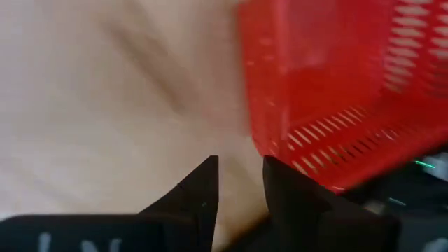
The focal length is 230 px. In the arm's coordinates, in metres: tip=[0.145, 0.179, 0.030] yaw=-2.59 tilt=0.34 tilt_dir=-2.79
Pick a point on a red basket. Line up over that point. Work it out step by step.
Red basket: pixel (336, 91)
Where the gripper would land: (215, 126)
Error right in the image: about 0.088 m
Error up in the image: about 0.017 m
Image right, in the arm's axes = (cos(yaw), sin(yaw)) = (cos(-2.59), sin(-2.59)) = (-0.852, -0.524)
Image up, in the arm's axes = (-sin(yaw), cos(yaw)) = (0.524, -0.852)
Move = error right * image right + error up * image up = 0.088 * (-0.852, -0.524) + 0.017 * (0.524, -0.852) = (-0.066, -0.061) m
New position = tip + move = (0.145, 0.179) + (-0.066, -0.061) = (0.079, 0.118) m
Length of the move = sqrt((-0.066)^2 + (-0.061)^2) = 0.090 m
Lined up before moving (within 0.02 m)? 0.090 >= 0.02, so no
